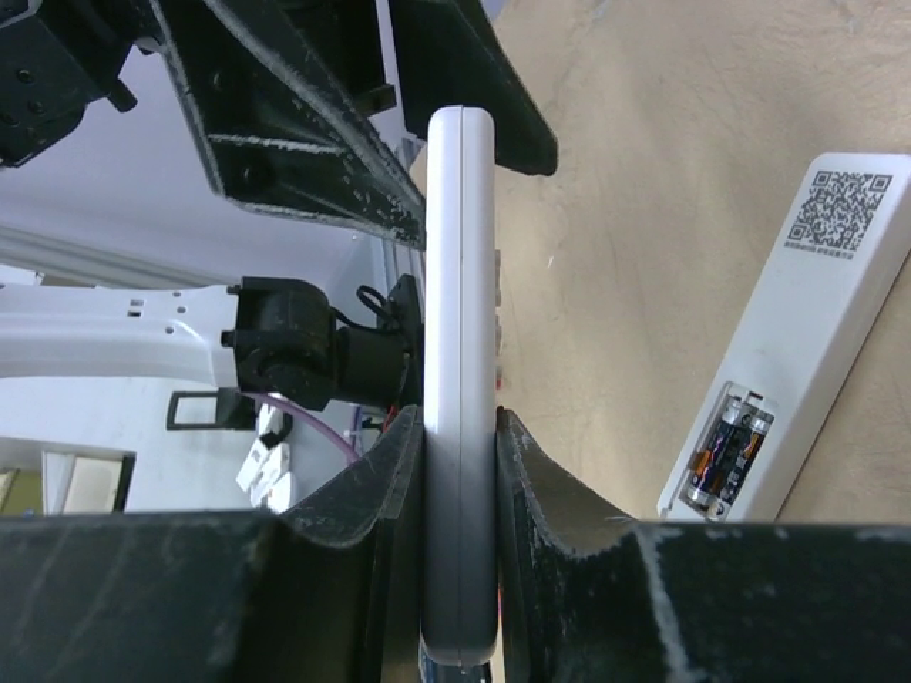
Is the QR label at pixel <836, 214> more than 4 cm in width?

No.

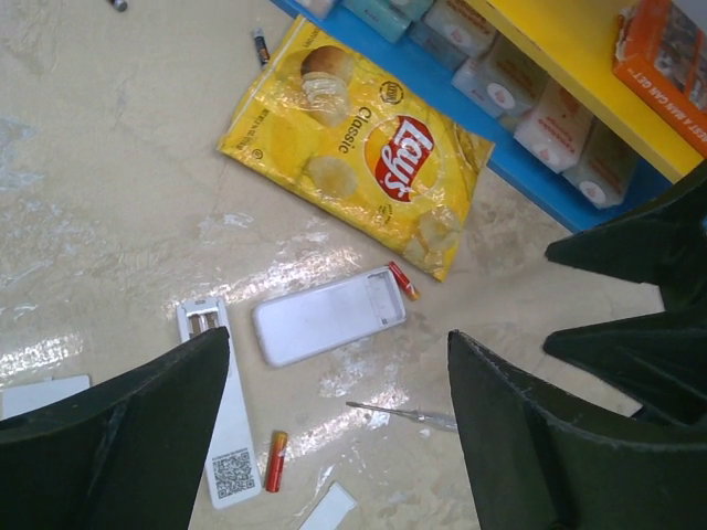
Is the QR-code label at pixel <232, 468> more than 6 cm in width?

No.

